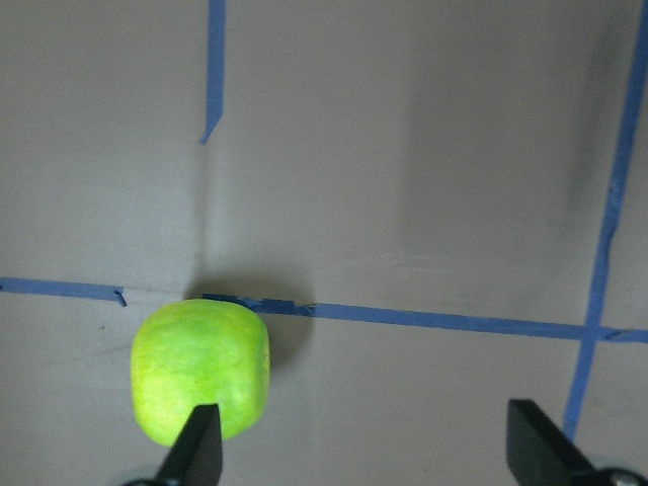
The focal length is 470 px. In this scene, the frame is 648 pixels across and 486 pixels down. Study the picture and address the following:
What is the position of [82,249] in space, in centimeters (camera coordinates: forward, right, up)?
(29.8, -15.4, -0.4)

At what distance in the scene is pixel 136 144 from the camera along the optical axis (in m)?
0.283

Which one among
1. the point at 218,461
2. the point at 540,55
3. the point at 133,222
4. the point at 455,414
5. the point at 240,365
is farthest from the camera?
the point at 455,414

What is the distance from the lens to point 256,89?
0.274 m

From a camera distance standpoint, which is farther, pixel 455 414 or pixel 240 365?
pixel 455 414

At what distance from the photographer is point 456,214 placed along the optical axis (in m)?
0.286

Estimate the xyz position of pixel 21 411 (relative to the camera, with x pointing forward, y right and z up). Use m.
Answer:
(0.324, -0.211, -0.117)

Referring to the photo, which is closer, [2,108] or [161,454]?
[2,108]

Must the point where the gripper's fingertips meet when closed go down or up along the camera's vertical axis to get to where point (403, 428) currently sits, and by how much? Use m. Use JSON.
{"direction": "down", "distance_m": 0.068}

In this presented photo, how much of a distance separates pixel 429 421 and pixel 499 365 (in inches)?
2.37

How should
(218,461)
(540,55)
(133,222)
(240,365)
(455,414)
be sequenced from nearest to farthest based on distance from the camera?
1. (218,461)
2. (240,365)
3. (540,55)
4. (133,222)
5. (455,414)

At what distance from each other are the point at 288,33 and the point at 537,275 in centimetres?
20.9

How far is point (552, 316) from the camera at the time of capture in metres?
0.299

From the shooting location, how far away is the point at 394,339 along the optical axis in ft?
1.000

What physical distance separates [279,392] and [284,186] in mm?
138

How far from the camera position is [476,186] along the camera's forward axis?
11.12 inches

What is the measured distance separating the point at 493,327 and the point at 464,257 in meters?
0.051

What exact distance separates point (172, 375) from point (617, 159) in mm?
277

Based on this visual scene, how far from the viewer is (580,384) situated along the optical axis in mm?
309

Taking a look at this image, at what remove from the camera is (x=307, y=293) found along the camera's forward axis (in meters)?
0.300

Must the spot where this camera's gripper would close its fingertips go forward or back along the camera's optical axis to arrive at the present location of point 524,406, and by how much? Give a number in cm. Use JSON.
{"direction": "back", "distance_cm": 2.4}

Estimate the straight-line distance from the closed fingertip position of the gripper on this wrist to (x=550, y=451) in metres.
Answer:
0.062

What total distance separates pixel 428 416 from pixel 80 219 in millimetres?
259

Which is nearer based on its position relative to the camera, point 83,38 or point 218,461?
point 218,461

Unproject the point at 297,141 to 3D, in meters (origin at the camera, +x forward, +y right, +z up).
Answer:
(0.280, -0.017, 0.060)

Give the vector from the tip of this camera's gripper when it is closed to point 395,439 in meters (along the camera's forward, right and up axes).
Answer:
(0.160, 0.035, -0.076)

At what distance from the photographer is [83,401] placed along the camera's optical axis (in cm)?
32.1
